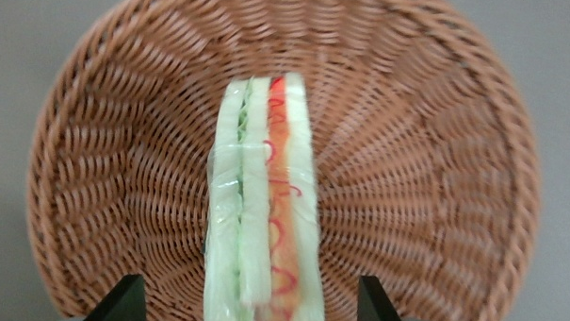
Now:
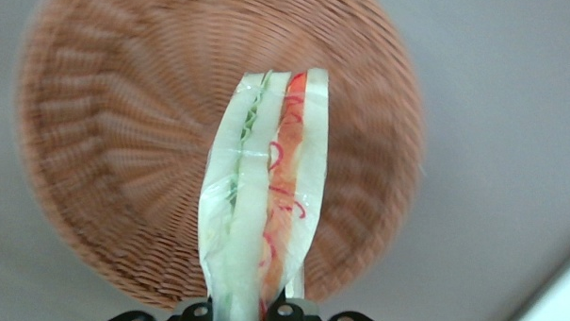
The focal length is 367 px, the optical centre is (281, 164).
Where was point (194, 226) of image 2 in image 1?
hidden
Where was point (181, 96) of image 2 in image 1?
hidden
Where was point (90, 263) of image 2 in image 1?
out of view
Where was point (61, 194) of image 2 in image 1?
[70, 242]
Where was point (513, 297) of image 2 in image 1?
out of view
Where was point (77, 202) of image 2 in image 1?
[86, 254]
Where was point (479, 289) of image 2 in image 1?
out of view
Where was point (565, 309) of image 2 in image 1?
out of view
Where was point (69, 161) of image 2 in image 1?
[87, 201]
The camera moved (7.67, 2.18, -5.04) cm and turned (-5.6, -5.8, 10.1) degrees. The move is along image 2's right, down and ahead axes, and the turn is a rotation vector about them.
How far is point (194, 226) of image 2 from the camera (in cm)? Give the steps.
Match in image 1: hidden, so can't triangulate
Estimated depth ~ 33.0 cm
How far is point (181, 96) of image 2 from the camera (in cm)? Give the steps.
Match in image 1: hidden, so can't triangulate
Estimated depth ~ 29.9 cm
